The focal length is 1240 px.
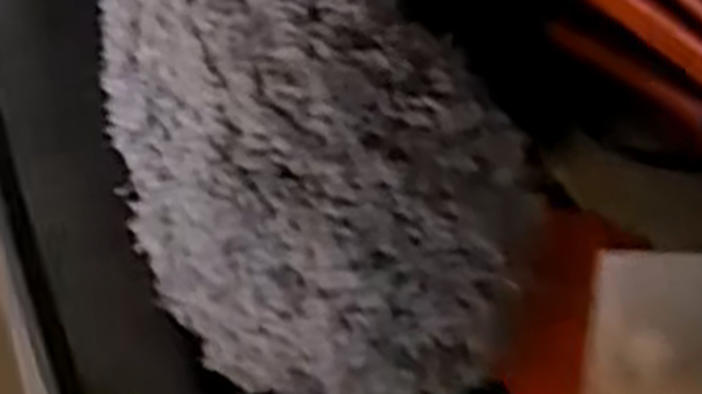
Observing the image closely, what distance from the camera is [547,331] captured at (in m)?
0.733

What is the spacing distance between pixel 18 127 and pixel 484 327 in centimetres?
38.5

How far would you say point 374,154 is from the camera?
0.761 metres

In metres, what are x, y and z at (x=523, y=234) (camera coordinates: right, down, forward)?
(0.103, 0.022, 0.747)

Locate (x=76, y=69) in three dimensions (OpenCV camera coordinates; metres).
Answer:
(-0.211, -0.097, 0.941)

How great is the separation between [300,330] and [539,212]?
16.5 cm

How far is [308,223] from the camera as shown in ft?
2.424

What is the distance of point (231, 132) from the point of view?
806 mm

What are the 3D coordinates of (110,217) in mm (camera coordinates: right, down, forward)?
(-172, 15, 883)

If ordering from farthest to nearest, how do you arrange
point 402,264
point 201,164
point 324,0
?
point 324,0 > point 201,164 > point 402,264

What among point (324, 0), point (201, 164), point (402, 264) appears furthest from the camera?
point (324, 0)

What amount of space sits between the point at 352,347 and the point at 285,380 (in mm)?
69

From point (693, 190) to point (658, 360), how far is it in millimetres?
247

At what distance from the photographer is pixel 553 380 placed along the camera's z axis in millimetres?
734

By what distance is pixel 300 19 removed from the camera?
2.867 feet

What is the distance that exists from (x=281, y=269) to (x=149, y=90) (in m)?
0.217

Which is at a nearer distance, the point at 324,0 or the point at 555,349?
the point at 555,349

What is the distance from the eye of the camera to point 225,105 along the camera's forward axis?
2.702 feet

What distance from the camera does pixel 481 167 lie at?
30.28 inches

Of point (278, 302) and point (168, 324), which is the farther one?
point (168, 324)

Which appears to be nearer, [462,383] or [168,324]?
[462,383]

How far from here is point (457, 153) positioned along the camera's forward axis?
0.777 m

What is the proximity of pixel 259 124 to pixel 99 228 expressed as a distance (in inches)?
6.33
